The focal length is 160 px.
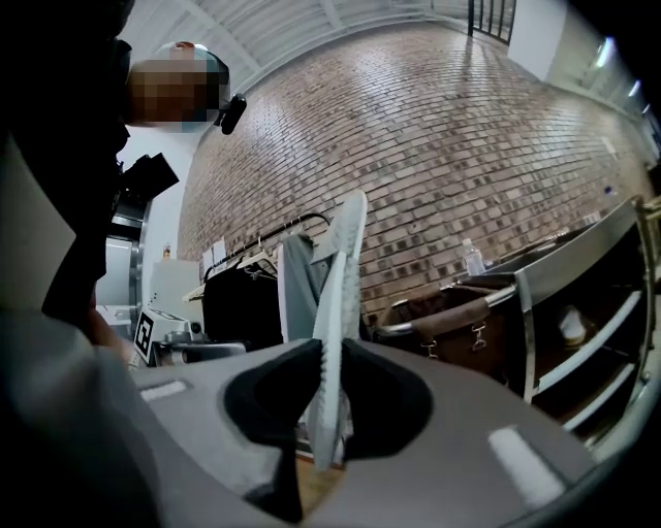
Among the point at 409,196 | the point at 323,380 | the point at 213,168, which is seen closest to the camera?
the point at 323,380

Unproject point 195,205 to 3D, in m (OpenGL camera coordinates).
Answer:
(-1.877, 0.821, -1.650)

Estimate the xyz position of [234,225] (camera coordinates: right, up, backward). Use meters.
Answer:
(-0.853, 0.351, -1.206)

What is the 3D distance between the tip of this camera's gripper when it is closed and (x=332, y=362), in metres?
0.018

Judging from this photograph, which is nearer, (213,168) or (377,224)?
(377,224)

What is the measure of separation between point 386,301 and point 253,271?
2.043ft

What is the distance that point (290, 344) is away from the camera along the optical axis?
0.092 m

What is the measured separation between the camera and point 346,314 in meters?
0.109

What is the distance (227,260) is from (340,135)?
1129 mm

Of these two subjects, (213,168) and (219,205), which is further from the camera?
(213,168)

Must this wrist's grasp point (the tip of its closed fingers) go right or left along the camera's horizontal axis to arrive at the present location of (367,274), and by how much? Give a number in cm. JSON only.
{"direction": "right", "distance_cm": 17.5}

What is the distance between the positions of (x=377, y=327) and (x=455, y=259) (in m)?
0.547

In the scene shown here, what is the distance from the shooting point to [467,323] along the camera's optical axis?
0.231m

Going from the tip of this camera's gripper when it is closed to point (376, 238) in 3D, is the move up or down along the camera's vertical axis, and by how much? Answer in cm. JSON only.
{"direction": "up", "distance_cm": 18.7}

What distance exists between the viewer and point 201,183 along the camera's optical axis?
166.8 centimetres

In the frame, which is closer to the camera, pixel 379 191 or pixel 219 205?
pixel 379 191

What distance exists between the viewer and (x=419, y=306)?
62.1 centimetres

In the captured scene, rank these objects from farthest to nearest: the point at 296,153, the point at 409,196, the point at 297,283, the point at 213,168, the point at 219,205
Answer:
the point at 213,168 → the point at 219,205 → the point at 296,153 → the point at 409,196 → the point at 297,283

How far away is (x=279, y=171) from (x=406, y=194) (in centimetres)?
93.6

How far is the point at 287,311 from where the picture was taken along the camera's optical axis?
37.2 cm

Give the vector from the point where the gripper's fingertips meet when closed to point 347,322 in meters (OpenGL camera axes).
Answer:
(0.017, 0.013, 0.000)

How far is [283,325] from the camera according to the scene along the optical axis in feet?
1.249

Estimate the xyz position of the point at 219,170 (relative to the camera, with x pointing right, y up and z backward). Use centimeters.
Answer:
(-139.0, 116.5, -148.8)

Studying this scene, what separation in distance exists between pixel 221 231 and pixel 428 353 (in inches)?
66.66

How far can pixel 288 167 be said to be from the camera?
1.033 m

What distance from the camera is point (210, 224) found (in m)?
1.401

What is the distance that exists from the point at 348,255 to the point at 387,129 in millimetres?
1119
